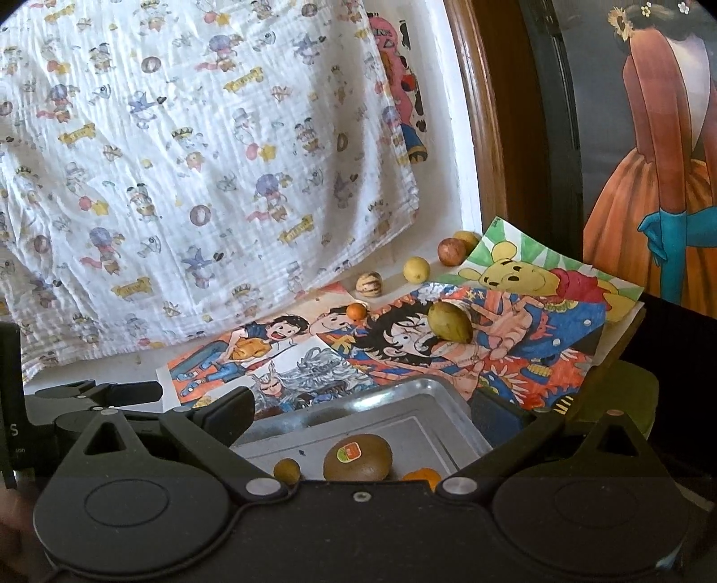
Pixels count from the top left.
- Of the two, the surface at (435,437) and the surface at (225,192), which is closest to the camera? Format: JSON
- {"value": "surface at (435,437)"}
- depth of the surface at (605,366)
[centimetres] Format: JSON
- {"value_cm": 35.8}
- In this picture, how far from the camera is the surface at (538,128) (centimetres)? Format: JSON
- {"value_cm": 67.3}
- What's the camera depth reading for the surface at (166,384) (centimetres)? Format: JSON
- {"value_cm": 49.8}
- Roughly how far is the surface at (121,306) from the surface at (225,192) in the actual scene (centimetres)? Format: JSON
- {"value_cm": 26.9}
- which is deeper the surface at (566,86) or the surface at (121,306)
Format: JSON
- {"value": "surface at (566,86)"}
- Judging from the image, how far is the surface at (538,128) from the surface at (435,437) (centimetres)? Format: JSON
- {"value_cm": 77.9}
